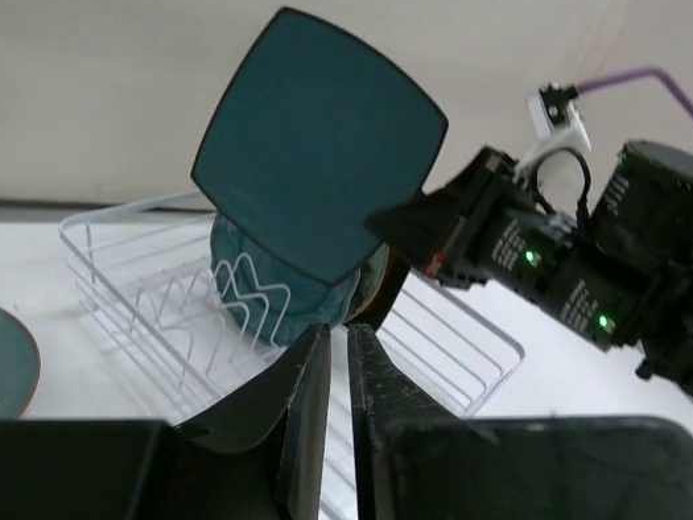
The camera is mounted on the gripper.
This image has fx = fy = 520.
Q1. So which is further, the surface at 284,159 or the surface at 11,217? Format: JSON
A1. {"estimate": "surface at 11,217"}

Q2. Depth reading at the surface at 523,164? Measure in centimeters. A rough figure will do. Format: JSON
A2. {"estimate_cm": 35}

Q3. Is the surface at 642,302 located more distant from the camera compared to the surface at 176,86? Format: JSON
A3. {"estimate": false}

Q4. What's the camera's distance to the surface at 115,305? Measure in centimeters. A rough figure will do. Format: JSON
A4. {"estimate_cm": 58}

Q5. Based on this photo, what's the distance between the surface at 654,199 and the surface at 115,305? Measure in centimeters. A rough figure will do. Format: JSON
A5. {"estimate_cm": 53}

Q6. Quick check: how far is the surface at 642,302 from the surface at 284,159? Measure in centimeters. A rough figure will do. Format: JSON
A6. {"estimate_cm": 28}

